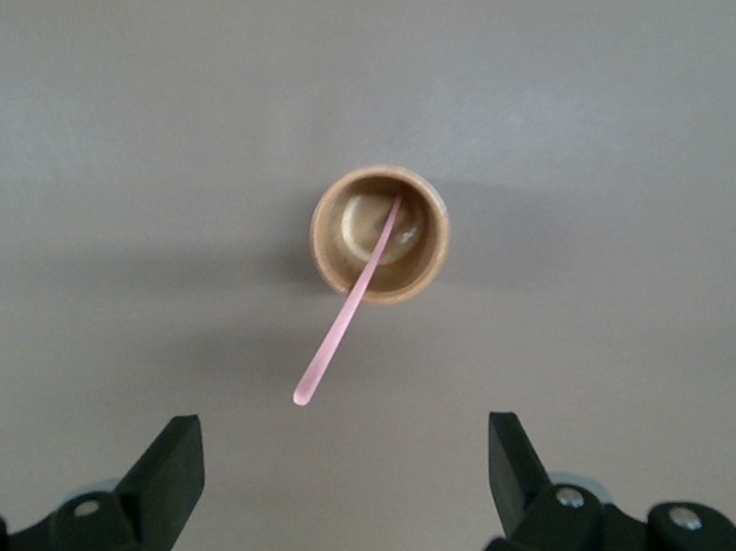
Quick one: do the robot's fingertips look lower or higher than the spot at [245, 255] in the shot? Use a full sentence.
In the shot, the robot's fingertips appear lower than the spot at [245, 255].
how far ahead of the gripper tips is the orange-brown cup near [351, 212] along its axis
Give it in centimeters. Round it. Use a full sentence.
The forward distance from the fingertips along the approach axis to the orange-brown cup near [351, 212] is 25 cm.
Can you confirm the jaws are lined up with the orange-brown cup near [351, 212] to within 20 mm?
Nope
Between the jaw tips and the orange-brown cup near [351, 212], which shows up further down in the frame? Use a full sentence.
The jaw tips are further down in the frame.
